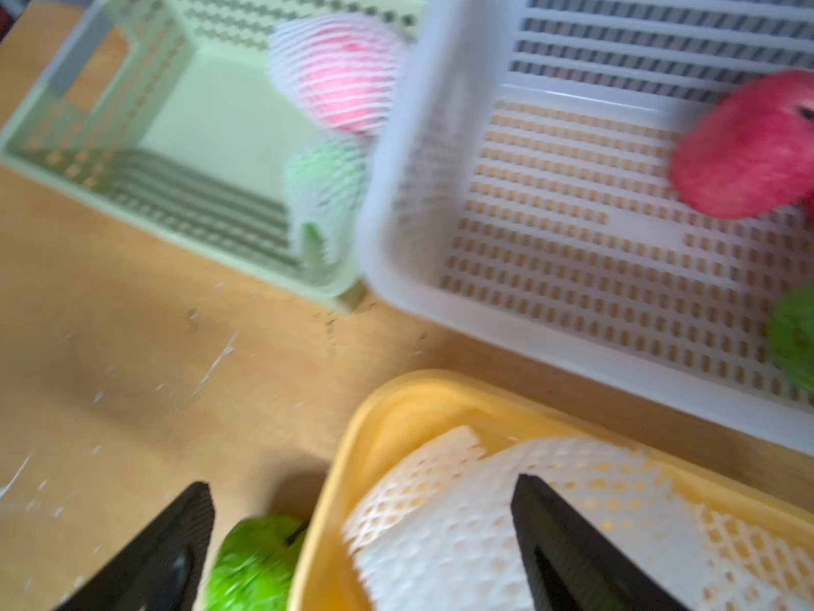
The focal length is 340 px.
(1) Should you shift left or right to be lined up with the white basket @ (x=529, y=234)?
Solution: To bring the tool in line with the white basket @ (x=529, y=234), nudge it right.
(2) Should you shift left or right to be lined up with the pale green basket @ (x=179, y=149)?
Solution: To bring the tool in line with the pale green basket @ (x=179, y=149), nudge it left.
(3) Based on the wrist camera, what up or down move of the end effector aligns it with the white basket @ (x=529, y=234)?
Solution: In tool coordinates, the vertical delta from the gripper's pointing axis to the white basket @ (x=529, y=234) is 1.5 cm up.
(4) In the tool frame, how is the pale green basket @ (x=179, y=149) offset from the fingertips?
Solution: The hand-frame displacement from the fingertips to the pale green basket @ (x=179, y=149) is 17.5 cm left, 6.4 cm up and 29.3 cm forward.
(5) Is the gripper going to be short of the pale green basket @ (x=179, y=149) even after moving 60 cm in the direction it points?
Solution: no
